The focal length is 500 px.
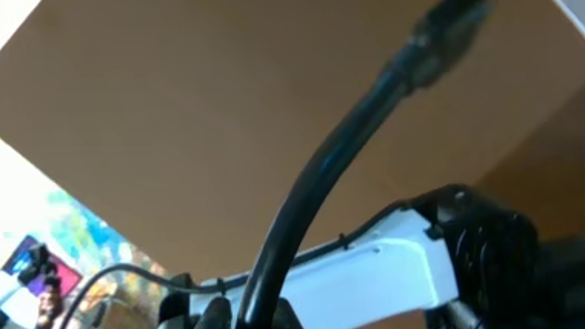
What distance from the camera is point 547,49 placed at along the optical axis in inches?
35.53

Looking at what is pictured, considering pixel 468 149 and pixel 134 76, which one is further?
pixel 468 149

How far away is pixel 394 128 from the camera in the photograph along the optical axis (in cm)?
89.8

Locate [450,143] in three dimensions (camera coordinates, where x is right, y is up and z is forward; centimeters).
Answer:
(28.2, 3.8, 93.0)

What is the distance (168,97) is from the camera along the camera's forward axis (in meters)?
0.76

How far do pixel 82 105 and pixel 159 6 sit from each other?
0.19m

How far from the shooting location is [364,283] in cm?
32.8

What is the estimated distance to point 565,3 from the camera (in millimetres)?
865

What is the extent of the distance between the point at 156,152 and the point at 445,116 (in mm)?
508

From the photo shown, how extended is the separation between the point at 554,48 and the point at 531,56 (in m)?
0.04

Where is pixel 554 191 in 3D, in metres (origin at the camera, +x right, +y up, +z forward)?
(0.396, -0.040, 0.795)

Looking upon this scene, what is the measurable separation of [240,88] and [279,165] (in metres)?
0.14

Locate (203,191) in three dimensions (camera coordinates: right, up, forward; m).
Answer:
(-0.148, -0.044, 0.820)

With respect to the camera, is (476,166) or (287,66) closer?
(287,66)

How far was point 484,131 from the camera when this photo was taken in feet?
3.07

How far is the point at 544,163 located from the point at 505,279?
0.59 m

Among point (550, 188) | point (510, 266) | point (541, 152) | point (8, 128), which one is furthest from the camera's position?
point (541, 152)

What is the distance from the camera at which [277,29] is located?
754 mm

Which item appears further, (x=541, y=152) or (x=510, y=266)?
(x=541, y=152)

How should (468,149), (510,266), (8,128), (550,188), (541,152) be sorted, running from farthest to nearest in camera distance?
(468,149)
(541,152)
(550,188)
(8,128)
(510,266)

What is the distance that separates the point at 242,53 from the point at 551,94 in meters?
0.57

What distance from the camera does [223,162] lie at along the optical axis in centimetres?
80.8

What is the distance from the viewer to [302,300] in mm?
323
